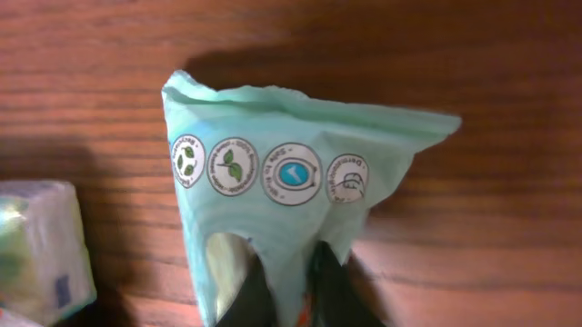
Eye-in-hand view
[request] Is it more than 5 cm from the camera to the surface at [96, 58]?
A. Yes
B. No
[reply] A
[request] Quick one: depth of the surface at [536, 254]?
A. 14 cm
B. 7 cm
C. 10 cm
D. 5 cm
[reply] C
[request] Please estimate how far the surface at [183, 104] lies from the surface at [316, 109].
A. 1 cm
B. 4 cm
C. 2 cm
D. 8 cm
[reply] B
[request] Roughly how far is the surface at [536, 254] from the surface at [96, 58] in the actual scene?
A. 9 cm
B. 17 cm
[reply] B
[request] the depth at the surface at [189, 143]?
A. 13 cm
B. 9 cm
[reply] B
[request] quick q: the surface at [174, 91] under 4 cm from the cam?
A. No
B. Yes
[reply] A
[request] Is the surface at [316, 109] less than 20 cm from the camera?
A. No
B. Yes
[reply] B
